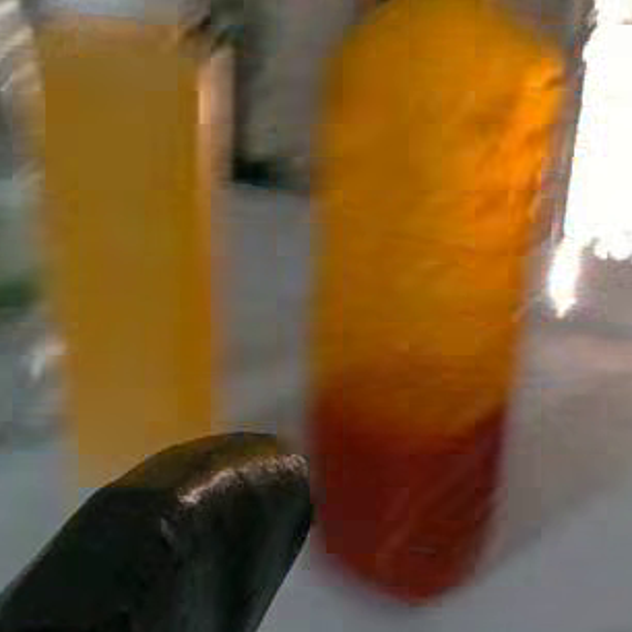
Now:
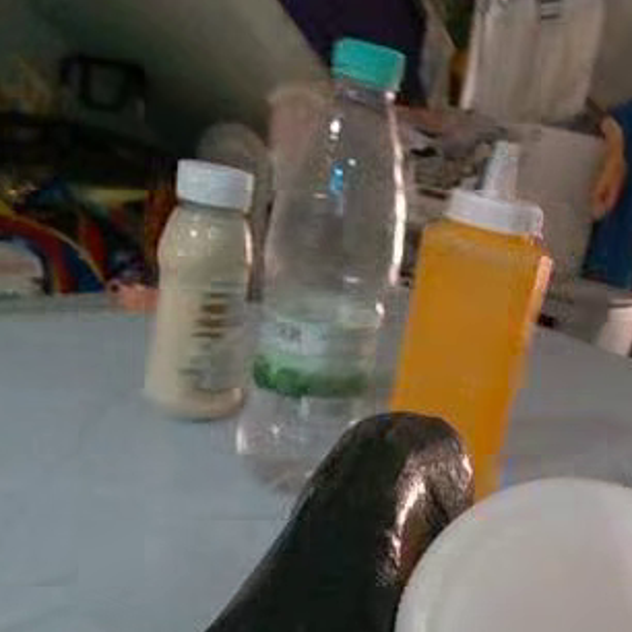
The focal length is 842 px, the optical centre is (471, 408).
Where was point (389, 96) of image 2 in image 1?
out of view
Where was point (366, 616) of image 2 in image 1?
on the gripper
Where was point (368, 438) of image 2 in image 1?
on the gripper
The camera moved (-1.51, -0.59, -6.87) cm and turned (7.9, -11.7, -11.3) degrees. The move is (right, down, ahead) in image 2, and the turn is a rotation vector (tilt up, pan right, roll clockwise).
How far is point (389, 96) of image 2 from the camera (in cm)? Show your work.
Match in image 1: out of view, so can't triangulate
Depth by eye ≈ 36.7 cm
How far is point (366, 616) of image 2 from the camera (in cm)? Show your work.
Match in image 1: it moves with the camera, so can't triangulate
Depth by eye ≈ 6.3 cm
